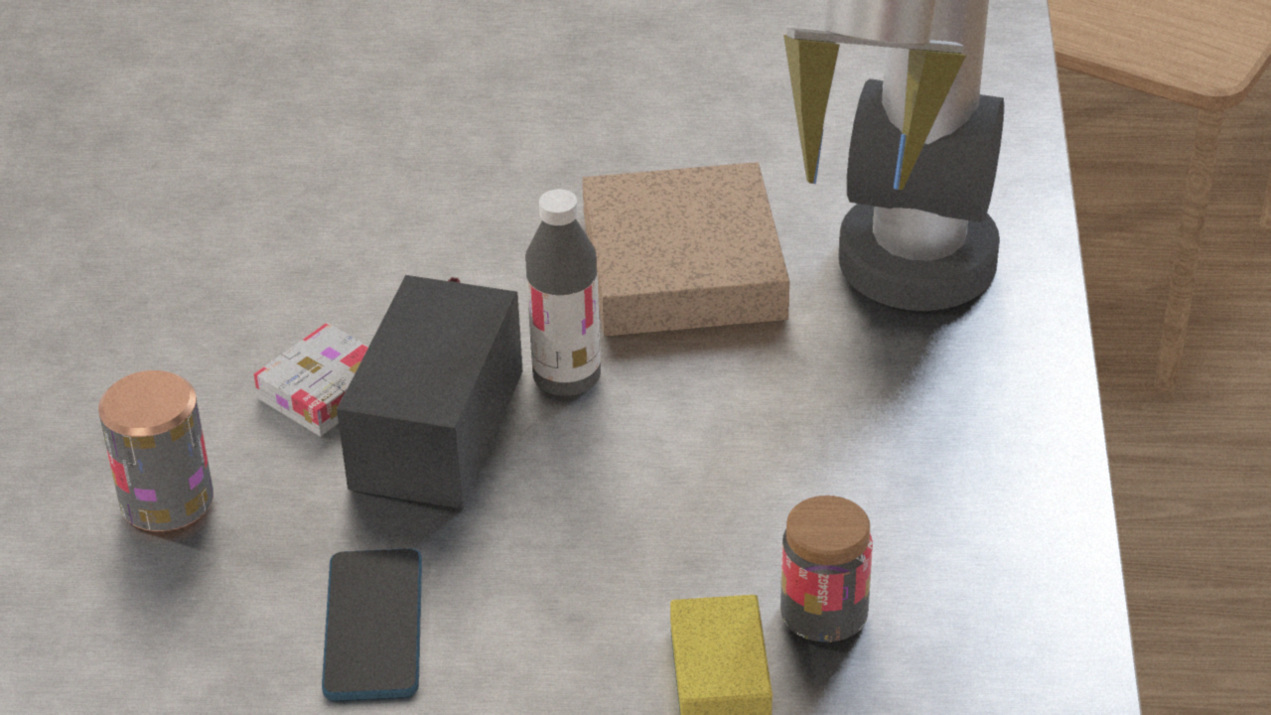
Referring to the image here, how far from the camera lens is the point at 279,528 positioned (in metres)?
1.890

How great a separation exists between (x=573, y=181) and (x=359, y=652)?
60.2 cm

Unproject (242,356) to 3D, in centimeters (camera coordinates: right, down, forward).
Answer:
(-33.3, -0.1, 204.7)

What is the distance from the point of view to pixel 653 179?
215.1 centimetres

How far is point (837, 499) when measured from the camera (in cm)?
176.5

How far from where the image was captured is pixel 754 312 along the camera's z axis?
205.8 centimetres

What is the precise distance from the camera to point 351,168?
7.365 feet

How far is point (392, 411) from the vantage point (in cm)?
185.9

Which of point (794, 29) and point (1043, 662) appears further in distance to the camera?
point (1043, 662)

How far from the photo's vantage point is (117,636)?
5.932 ft

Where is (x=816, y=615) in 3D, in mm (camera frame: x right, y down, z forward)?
(132, 188, 1765)

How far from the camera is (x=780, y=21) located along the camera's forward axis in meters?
2.417

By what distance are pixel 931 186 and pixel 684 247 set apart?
0.729 feet

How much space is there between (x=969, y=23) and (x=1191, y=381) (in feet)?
4.083

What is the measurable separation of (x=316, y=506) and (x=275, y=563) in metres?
0.066

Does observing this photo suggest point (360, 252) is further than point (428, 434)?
Yes

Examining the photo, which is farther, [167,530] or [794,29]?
[167,530]
